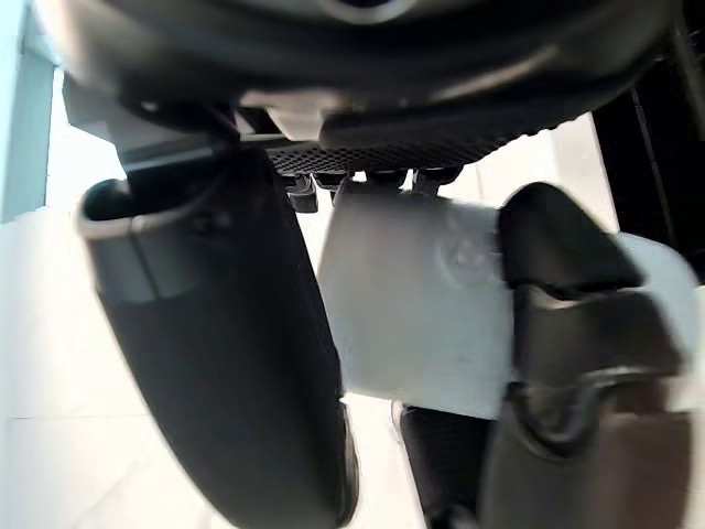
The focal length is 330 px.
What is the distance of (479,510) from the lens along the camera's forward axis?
0.094 meters

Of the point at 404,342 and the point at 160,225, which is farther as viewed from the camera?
the point at 404,342

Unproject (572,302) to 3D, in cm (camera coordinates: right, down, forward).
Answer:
(4.5, 0.7, 7.0)

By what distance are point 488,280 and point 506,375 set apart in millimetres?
26

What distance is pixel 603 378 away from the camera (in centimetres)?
6.2

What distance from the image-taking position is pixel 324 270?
100 millimetres

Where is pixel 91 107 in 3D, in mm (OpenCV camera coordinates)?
(-39, -24, 47)

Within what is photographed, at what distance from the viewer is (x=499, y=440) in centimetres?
7.3

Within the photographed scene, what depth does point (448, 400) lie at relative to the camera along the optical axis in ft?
0.306

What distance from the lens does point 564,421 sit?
63 millimetres

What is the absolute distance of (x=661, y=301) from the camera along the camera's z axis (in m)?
0.095

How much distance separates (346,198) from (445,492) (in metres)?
0.096

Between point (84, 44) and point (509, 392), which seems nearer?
point (84, 44)

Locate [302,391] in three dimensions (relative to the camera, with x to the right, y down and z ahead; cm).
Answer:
(-1.0, 2.2, 6.0)

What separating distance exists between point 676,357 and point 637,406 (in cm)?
1.1

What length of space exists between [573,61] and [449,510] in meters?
0.116

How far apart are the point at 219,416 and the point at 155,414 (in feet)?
0.034

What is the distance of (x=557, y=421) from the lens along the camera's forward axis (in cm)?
6.4

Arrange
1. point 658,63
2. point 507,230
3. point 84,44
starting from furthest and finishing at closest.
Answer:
point 658,63
point 507,230
point 84,44

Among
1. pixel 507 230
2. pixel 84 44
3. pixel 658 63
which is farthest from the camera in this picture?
pixel 658 63

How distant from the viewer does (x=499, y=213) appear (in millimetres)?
94

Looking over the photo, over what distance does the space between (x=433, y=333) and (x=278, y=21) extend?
0.079 meters

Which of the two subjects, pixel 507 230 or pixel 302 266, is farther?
pixel 507 230
